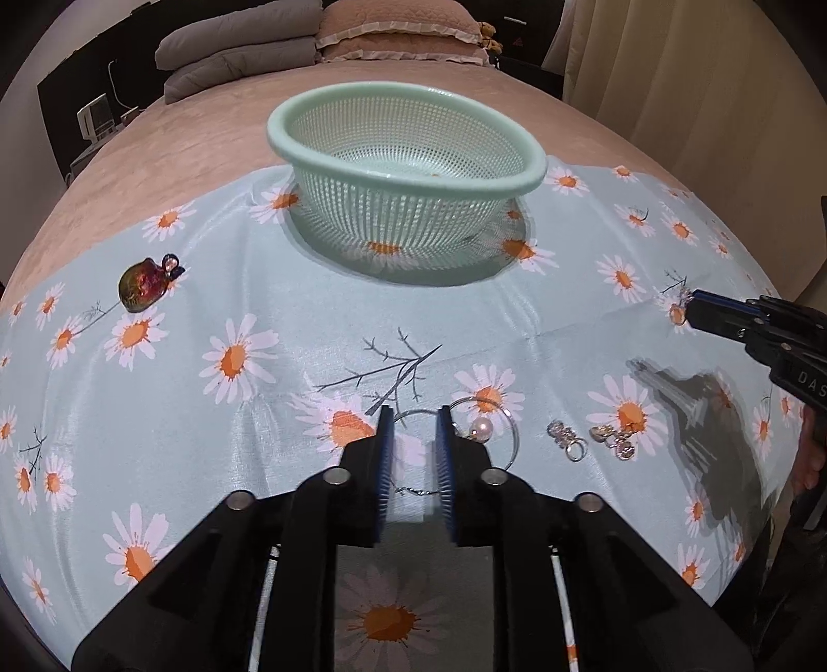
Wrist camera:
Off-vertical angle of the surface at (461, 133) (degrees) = 10
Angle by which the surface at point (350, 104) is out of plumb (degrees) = 10
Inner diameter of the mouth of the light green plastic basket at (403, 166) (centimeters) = 19.3
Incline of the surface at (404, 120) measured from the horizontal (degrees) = 80
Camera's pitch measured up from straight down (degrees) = 34
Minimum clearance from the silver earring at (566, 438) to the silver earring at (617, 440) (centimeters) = 0.9
